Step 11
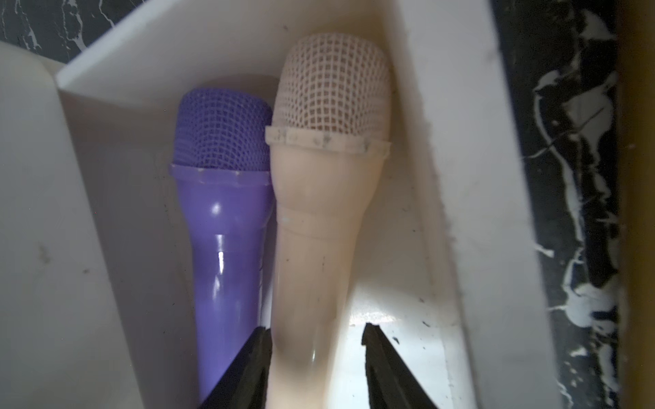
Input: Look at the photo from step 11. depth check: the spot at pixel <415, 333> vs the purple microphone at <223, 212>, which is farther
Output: the spot at pixel <415, 333>
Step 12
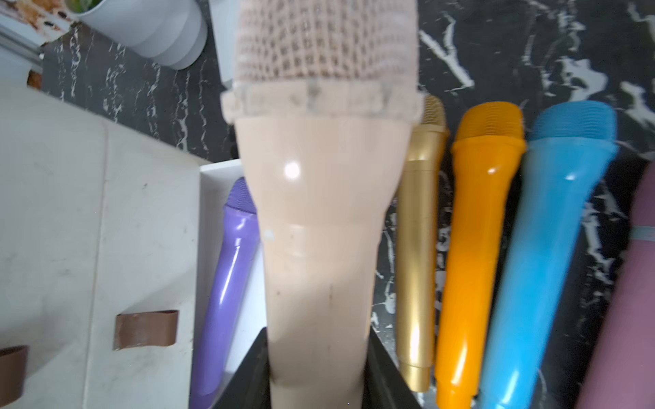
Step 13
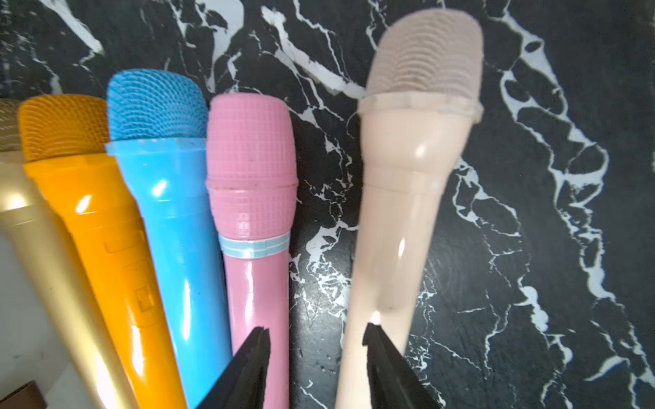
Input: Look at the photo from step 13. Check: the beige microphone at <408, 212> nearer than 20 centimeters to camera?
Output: yes
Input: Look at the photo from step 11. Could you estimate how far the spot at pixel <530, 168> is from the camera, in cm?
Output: 10.2 centimeters
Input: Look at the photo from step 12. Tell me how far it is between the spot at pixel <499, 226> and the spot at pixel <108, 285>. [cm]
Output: 27.9 centimeters
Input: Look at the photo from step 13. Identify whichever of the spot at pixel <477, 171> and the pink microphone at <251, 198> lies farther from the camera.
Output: the spot at pixel <477, 171>
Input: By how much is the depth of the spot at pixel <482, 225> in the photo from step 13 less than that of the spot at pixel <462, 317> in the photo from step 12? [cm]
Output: 5.3 centimeters
